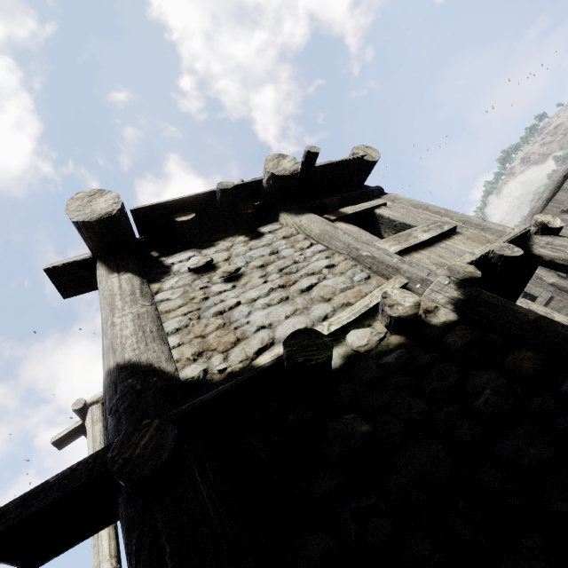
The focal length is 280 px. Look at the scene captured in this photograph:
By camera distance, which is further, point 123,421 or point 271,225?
point 271,225

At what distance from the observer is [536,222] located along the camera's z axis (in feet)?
12.1

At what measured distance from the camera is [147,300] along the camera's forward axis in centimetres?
276

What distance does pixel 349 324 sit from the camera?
7.69ft

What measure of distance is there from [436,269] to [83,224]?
156 inches

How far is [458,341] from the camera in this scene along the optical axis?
212cm

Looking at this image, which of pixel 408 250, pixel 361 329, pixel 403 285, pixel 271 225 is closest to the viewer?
pixel 361 329

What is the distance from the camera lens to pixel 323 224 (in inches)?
154

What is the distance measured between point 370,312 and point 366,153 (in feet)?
13.7

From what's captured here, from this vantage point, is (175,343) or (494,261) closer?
(175,343)

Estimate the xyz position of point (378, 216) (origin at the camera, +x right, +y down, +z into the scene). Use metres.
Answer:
(1.61, -1.14, 4.85)

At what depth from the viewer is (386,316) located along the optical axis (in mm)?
2303

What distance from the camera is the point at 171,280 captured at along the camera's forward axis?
3238mm

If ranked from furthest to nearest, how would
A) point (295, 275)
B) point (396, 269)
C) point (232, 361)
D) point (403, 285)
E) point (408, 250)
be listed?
point (408, 250)
point (295, 275)
point (396, 269)
point (403, 285)
point (232, 361)

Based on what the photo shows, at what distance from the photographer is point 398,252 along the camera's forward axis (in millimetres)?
3598

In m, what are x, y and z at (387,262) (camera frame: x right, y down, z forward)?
(1.10, -0.23, 3.03)

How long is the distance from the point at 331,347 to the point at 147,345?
1405 mm

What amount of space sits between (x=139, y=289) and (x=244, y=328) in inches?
48.9

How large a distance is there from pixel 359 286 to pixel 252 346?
4.25ft

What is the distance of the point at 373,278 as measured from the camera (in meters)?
3.00

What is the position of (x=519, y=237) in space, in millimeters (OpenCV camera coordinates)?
(3077, -609, 3709)

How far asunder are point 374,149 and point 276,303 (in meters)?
4.48
